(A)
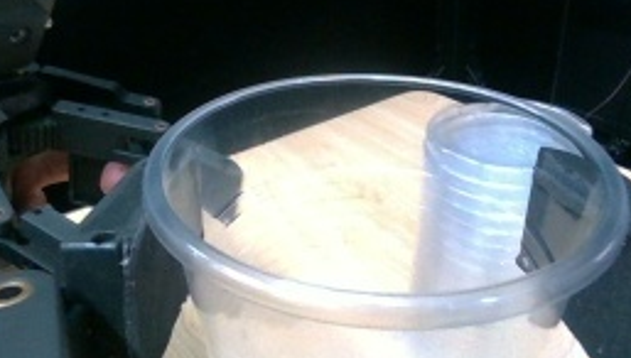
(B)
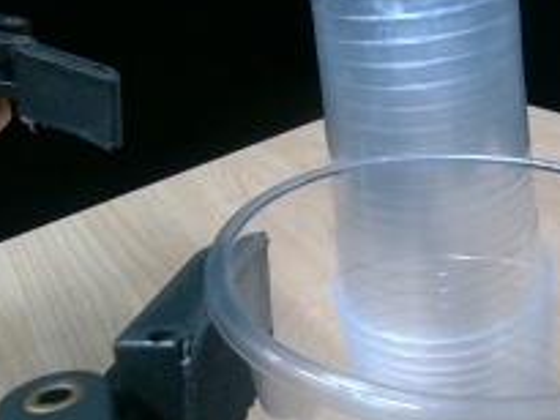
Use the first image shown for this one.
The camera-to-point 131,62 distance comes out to 94.4 cm.
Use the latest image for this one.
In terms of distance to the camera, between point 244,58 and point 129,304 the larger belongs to point 244,58.
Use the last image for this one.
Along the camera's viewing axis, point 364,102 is 14.2 cm out.
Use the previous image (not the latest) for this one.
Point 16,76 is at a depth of 21.3 cm.
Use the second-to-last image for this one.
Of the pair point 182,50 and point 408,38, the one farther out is point 408,38.
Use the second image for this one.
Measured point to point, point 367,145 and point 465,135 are 2.4 cm apart.
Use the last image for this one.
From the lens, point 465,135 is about 13.8 cm away.
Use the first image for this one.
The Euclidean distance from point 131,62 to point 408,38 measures 78.2 cm.
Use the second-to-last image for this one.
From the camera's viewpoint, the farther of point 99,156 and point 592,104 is point 592,104.
